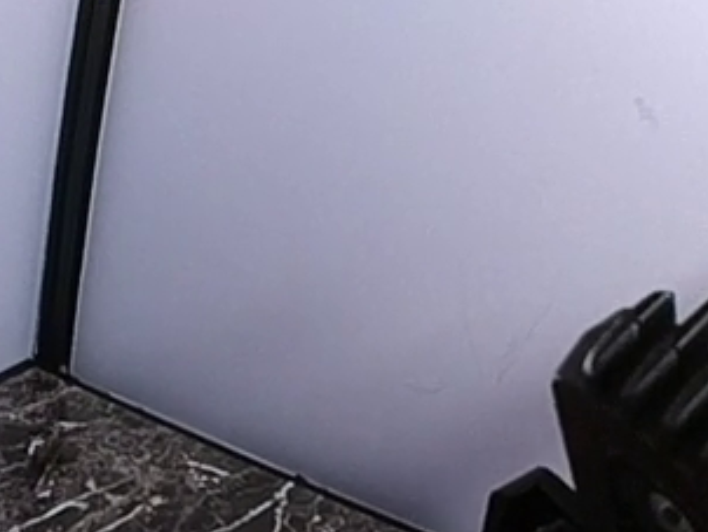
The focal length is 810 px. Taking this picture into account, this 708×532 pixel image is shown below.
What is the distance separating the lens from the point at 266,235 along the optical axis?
2.440 feet

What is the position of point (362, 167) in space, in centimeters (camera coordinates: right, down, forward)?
(0.8, -8.5, 69.9)

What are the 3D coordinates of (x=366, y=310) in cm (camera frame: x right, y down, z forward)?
(1.1, 4.0, 72.6)

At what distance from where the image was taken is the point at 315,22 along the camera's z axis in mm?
685

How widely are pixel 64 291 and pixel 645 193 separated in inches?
23.03

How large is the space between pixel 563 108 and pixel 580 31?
6.4 centimetres

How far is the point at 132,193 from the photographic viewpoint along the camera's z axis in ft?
2.577

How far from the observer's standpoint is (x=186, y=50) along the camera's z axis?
2.402ft

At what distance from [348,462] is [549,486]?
62.6cm

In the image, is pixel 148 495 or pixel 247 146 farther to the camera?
pixel 247 146

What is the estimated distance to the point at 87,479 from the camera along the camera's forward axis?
624 mm

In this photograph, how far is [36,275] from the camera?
2.616 ft

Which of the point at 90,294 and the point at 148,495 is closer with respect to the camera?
the point at 148,495

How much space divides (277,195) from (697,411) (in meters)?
0.673

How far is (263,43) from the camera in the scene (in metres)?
0.705

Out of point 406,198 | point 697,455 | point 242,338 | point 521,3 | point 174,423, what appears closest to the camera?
point 697,455

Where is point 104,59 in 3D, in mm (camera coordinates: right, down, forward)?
(-240, -208, 753)

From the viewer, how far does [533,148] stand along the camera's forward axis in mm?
646

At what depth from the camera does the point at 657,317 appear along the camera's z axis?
78 mm

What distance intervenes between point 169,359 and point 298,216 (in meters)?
0.214

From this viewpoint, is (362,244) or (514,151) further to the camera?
(362,244)

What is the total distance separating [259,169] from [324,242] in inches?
3.55

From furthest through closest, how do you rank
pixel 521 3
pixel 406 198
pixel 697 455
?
pixel 406 198
pixel 521 3
pixel 697 455
